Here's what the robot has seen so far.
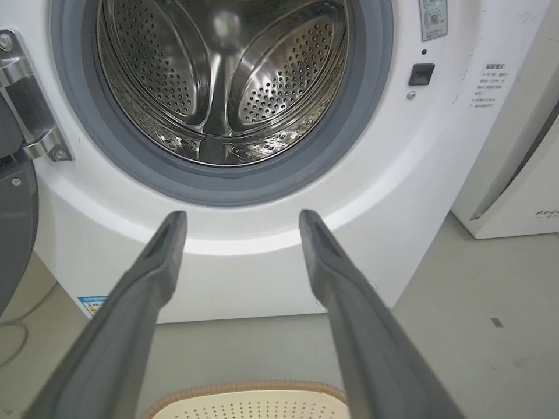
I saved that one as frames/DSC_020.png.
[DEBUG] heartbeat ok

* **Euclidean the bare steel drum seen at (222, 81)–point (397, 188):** 47.3 cm
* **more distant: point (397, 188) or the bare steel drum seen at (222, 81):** The bare steel drum seen at (222, 81)
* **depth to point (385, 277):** 52.7 cm
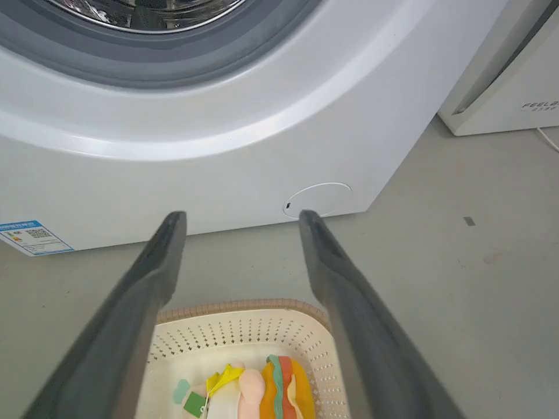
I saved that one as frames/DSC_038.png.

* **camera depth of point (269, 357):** 38.3 cm
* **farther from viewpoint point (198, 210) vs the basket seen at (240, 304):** Point (198, 210)
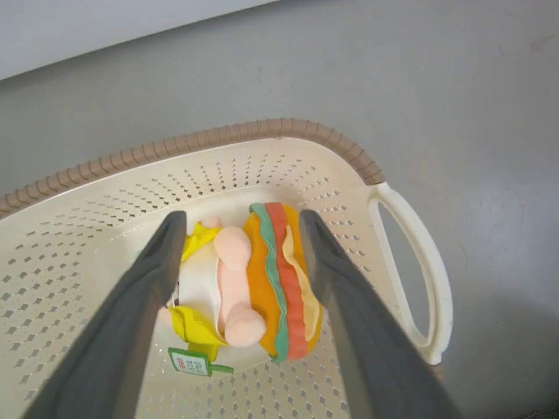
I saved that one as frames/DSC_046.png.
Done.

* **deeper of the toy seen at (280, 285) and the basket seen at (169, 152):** The toy
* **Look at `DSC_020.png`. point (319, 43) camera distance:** 62.4 cm
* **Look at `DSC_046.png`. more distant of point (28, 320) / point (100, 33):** Point (100, 33)
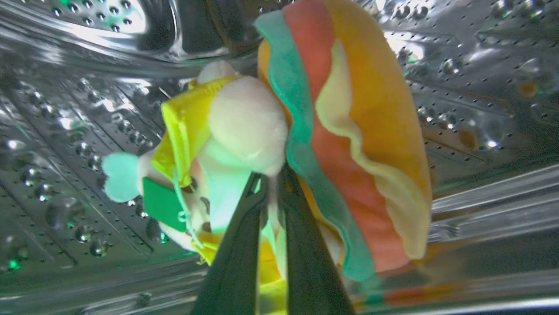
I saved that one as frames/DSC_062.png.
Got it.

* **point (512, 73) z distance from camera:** 22.1 cm
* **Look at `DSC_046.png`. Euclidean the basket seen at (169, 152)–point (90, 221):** 13.4 cm
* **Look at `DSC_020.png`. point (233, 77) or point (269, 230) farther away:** Point (233, 77)
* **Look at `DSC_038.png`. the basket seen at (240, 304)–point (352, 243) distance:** 29.3 cm
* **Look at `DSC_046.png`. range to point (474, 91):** 37.5 cm
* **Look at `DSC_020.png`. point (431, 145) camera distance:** 35.0 cm
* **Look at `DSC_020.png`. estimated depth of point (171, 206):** 38.5 cm
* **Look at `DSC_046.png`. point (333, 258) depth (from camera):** 8.0 cm
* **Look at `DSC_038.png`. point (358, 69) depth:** 28.5 cm
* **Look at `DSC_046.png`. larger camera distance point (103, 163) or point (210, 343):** Point (210, 343)
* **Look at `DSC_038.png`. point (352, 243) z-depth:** 54.7 cm
